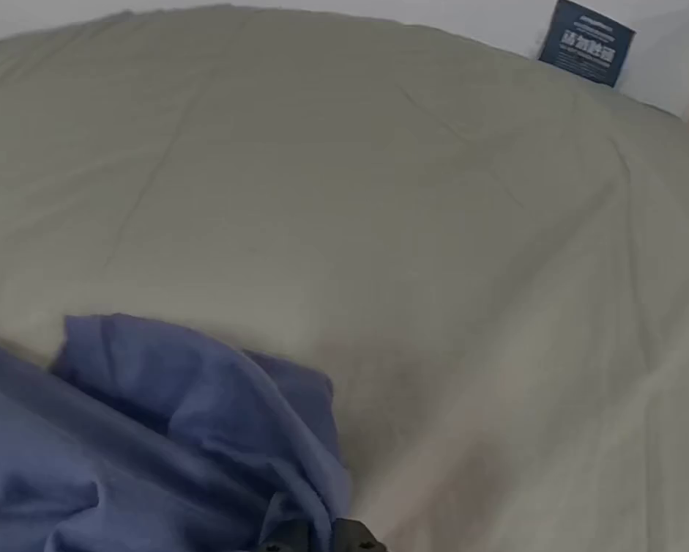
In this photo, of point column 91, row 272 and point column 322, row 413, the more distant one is point column 91, row 272.
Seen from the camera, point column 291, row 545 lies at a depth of 3.3 in.
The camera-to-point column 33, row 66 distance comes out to 16.8 in.
